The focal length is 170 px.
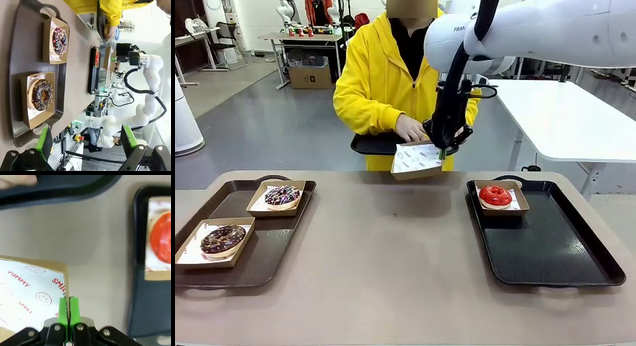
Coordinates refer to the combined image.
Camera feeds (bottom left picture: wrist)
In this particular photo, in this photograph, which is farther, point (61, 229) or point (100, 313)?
point (100, 313)

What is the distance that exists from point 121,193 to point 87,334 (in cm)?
24.8

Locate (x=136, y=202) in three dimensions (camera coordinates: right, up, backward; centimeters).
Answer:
(8.2, 9.1, -25.1)

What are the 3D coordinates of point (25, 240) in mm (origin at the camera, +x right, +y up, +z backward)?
(-114, 38, -309)

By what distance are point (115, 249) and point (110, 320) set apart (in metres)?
0.18

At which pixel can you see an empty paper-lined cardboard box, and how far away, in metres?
(9, 291), 0.151 metres

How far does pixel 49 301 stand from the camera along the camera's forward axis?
158mm

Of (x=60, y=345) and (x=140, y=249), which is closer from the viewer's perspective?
(x=60, y=345)

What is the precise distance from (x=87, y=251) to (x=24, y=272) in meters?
0.19

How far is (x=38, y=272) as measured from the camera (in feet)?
0.46

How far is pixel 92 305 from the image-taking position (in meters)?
0.37

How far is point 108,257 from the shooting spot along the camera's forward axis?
32.3 cm

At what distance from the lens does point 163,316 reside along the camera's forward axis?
38.1cm

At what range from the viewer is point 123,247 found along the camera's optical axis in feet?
1.03

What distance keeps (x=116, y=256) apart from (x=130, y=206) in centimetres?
9.7

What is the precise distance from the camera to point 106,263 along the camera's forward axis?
329mm

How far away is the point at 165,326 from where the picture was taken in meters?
0.40

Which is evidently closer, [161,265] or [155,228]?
[155,228]
